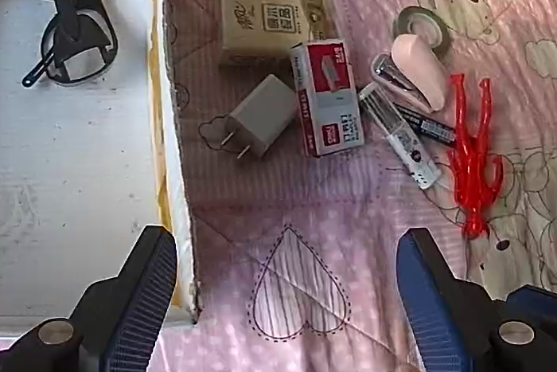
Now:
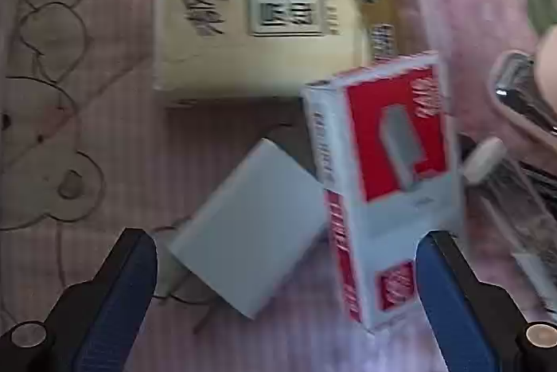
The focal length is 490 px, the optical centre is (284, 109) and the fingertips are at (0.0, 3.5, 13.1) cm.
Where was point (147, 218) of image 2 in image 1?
[212, 112]
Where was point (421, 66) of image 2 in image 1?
[337, 42]
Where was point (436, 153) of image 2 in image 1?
[345, 79]
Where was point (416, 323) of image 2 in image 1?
[341, 166]
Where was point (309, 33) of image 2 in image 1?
[289, 32]
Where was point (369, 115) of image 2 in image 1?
[317, 58]
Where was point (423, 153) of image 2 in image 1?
[339, 77]
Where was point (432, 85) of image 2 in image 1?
[342, 51]
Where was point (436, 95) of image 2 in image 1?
[344, 55]
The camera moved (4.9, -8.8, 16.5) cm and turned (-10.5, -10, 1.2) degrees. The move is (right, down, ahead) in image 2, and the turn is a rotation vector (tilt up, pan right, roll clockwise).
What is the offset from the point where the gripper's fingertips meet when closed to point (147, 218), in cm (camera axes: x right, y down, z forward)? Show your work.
Same point in image 1: (212, 112)
Lens distortion: small
Corrected for the turn = (212, 112) rotated by (10.5, 10, -1.2) degrees = (297, 22)
Parallax in y = 22 - 218 = -196 px
Pixels from centre = 22 - 109 = -87 px
Depth = (focal length · move down - pixels from centre · move ahead) / parallax = (490 · (-8.8) - (-87) · 16.5) / (-196) = (-4312 - (-1435.5)) / (-196) = -2876.5 / (-196) = 14.7 cm
Right of the camera ≈ -4.3 cm
Down from the camera ≈ 3.4 cm
From the fingertips = (right, down, depth) - fingertips = (-4.3, 3.4, 14.7) - (0.0, 3.5, 13.1) = (-4.3, -0.1, 1.6) cm
Between the fingers? no
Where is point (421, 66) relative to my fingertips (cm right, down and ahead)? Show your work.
Same point in image 1: (337, 42)
Lens distortion: small
Corrected for the turn = (337, 42) rotated by (10.5, 10, -1.2) degrees = (428, -60)
Parallax in y = -60 - 66 = -126 px
Pixels from centre = -60 - 109 = -169 px
Depth = (focal length · move down - pixels from centre · move ahead) / parallax = (490 · (-8.8) - (-169) · 16.5) / (-126) = (-4312 - (-2788.5)) / (-126) = -1523.5 / (-126) = 12.1 cm
Right of the camera = (x - centre x) · depth / focal length = (421 - 284) · 12.1 / 490 = 3.4 cm
Down from the camera = (y - centre y) · depth / focal length = (66 - 109) · 12.1 / 490 = -1.1 cm
From the fingertips = (right, down, depth) - fingertips = (3.4, -1.1, 12.1) - (0.0, 3.5, 13.1) = (3.4, -4.6, -1.0) cm
Between the fingers? no
